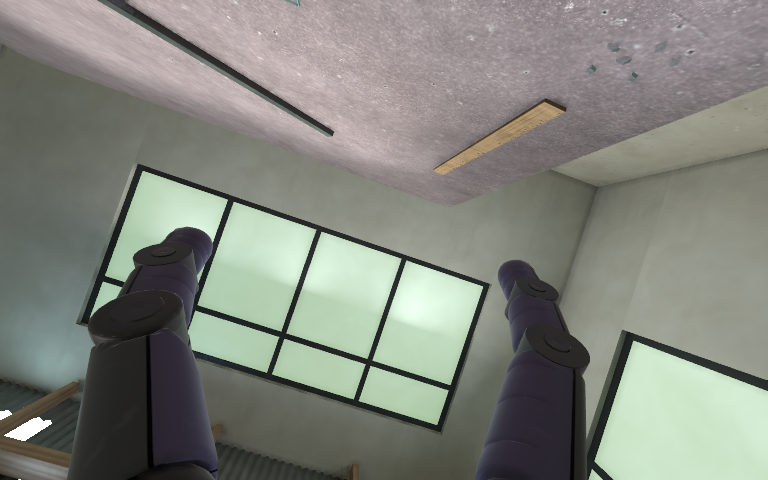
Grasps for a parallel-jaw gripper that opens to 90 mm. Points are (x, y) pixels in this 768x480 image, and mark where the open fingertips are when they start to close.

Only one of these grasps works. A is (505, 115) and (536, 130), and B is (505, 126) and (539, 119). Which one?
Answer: A

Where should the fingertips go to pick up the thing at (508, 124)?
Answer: [[496, 119], [533, 134]]

